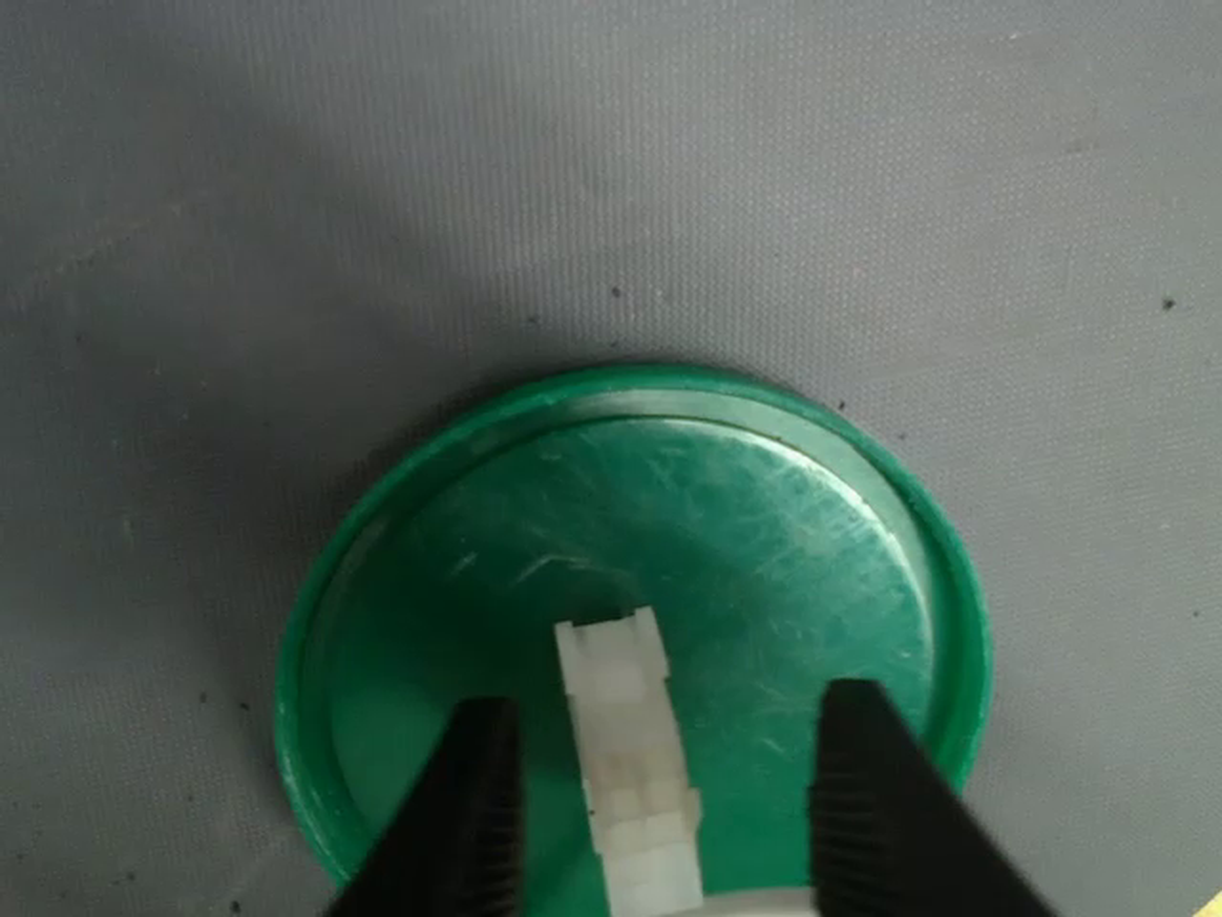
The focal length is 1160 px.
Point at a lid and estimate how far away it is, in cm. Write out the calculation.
Location: (804, 554)
Opposite edges: (278, 689), (981, 586)
Span in the image = sqrt((981 - 278)^2 + (689 - 586)^2) = 711 px
True span: about 8.8 cm
Distance = focal length * true span / span in the image = 1160 * 8.8 / 711 = 14.4 cm
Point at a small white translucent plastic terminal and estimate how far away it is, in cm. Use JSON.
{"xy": [627, 757], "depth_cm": 13.3}
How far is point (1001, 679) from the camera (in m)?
0.159
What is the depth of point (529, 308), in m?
0.135
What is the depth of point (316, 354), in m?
0.135
